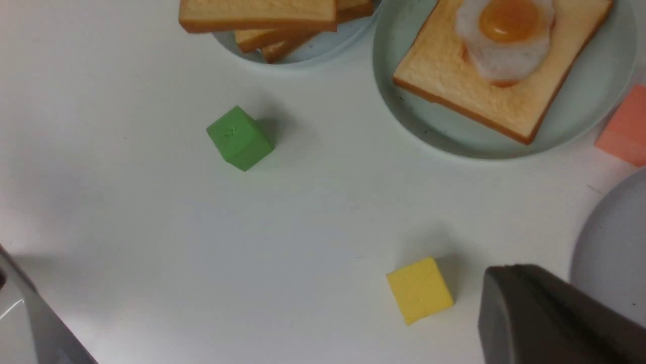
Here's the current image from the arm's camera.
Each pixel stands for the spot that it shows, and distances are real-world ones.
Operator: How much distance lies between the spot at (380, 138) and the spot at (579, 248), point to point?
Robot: 166 millimetres.
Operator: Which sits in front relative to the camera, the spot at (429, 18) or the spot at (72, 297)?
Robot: The spot at (429, 18).
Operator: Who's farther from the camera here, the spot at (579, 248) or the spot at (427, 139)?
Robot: The spot at (427, 139).
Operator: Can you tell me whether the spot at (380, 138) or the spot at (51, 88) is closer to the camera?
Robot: The spot at (380, 138).
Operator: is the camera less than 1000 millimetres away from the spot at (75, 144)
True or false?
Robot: True.
